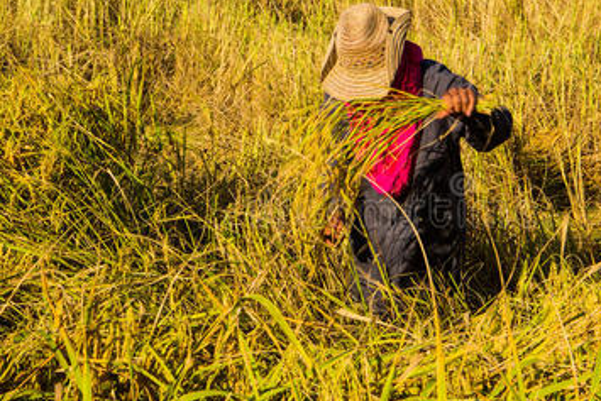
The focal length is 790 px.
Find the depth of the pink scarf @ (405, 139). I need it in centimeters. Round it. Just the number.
283
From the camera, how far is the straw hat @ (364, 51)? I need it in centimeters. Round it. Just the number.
276
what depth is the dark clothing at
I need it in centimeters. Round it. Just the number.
302
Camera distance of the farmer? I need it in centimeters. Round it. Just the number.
294
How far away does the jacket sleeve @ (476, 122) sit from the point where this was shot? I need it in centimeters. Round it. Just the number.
278
